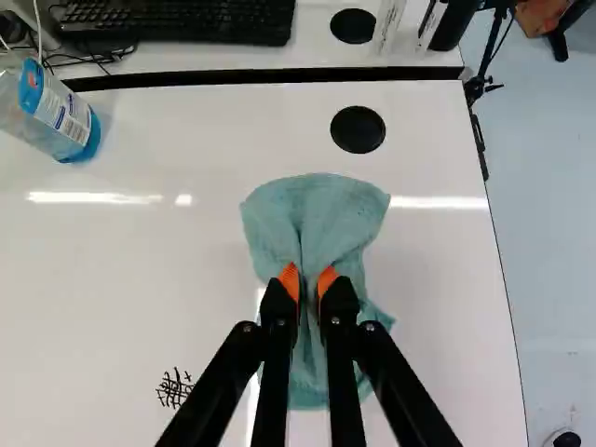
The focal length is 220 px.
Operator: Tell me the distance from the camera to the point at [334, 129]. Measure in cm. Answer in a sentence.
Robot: That's 36.3 centimetres.
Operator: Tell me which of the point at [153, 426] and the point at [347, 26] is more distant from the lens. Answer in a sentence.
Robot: The point at [347, 26] lies farther out.
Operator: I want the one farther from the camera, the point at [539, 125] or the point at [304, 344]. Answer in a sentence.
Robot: The more distant is the point at [539, 125].
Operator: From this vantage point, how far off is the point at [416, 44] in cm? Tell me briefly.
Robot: About 39.4 centimetres from the camera.
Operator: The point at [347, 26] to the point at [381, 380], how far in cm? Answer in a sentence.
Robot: It's about 53.9 centimetres.
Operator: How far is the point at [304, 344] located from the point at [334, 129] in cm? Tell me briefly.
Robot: About 32.6 centimetres, straight-line.
